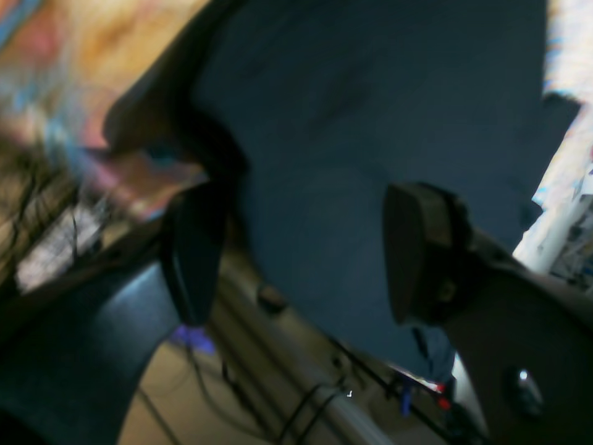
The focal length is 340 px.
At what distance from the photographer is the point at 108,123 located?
0.452 ft

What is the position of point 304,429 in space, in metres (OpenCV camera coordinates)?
(0.008, 0.189, 0.304)

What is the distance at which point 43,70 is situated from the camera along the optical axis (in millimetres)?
119

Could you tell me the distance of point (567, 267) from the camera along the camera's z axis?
1486mm

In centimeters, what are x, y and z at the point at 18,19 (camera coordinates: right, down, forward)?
(-8.7, -6.4, 10.9)

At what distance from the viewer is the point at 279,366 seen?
346 millimetres

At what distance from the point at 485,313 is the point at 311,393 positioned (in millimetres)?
284

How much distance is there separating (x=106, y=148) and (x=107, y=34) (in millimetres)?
42

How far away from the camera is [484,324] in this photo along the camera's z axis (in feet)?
0.237

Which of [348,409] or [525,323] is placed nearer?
[525,323]

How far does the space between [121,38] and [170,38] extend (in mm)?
18

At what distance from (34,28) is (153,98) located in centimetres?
4.1

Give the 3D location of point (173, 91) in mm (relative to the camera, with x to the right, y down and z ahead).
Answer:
(-52, -56, 148)

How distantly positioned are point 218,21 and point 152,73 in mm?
37

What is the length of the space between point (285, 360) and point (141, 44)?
0.307 m

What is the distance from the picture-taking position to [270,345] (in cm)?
36.3

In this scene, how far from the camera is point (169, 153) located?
0.157 m

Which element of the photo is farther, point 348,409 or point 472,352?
point 348,409

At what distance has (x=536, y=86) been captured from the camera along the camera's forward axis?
35.8cm

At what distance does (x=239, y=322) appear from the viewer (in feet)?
1.263
